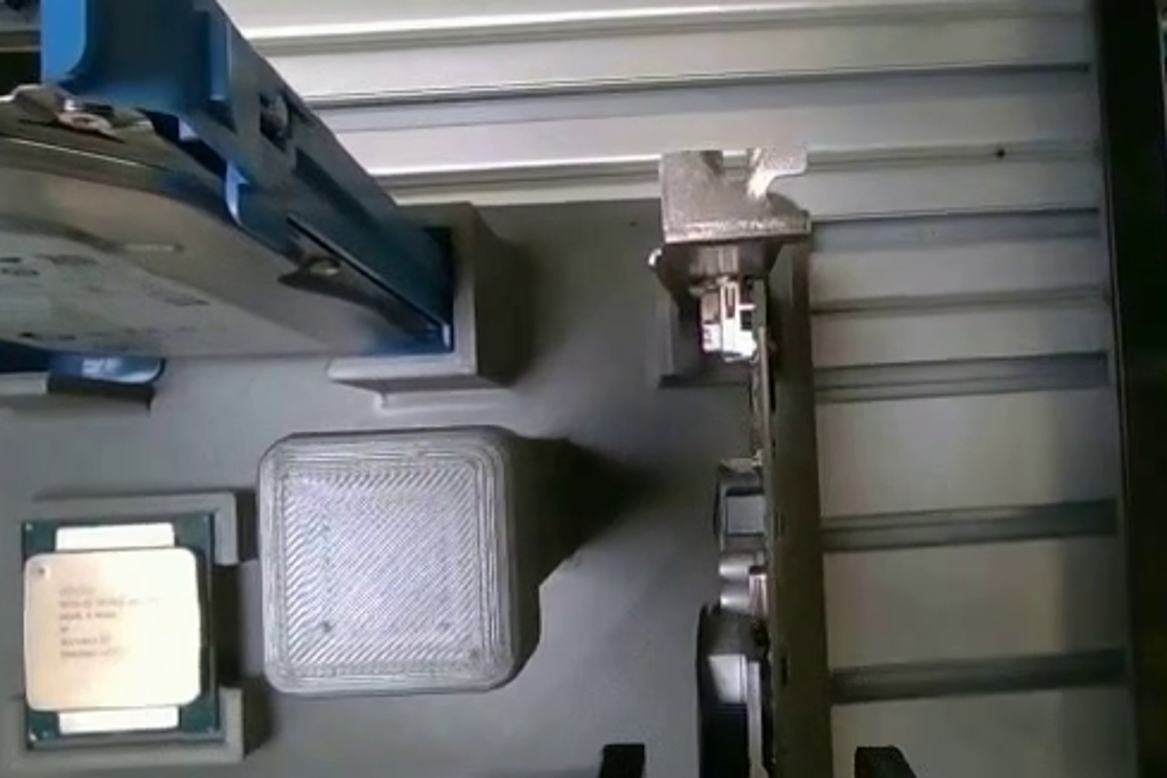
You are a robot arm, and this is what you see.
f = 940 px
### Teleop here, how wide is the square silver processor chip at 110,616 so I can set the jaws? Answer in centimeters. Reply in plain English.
Looks like 4.2 centimeters.

